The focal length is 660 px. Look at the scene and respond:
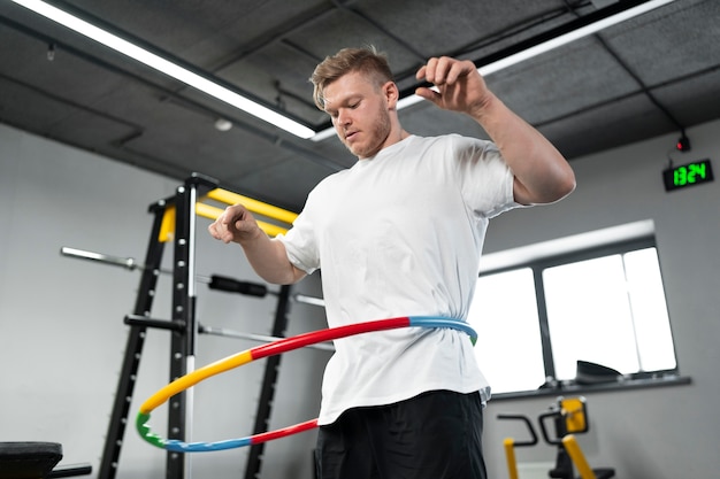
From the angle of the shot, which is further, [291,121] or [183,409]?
[291,121]

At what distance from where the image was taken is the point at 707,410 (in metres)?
4.31

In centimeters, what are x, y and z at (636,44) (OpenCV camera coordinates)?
(165, -116, 392)

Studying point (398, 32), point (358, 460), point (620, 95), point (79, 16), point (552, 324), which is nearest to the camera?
point (358, 460)

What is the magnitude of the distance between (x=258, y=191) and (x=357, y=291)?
470 centimetres

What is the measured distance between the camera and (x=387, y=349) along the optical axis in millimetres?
1307

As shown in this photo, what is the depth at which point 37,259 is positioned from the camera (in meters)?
4.48

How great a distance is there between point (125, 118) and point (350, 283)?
3742 mm

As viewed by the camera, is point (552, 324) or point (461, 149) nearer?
point (461, 149)

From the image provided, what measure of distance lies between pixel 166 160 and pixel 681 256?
3.97 metres

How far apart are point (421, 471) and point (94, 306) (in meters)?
4.08

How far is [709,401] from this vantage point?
432 centimetres

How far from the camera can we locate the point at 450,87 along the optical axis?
4.02 feet

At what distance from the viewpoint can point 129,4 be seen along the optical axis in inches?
138

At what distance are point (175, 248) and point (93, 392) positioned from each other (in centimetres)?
158

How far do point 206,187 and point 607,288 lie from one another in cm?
328

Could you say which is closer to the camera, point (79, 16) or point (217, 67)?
point (79, 16)

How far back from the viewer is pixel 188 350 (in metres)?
3.44

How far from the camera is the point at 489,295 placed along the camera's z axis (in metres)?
5.98

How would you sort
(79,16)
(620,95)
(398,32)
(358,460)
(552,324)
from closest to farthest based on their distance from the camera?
(358,460) < (79,16) < (398,32) < (620,95) < (552,324)

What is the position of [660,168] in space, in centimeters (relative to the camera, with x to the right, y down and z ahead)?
(224, -53, 491)

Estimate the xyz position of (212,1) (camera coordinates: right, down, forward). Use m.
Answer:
(-0.79, -1.27, 3.51)

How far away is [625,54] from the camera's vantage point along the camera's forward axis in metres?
4.03
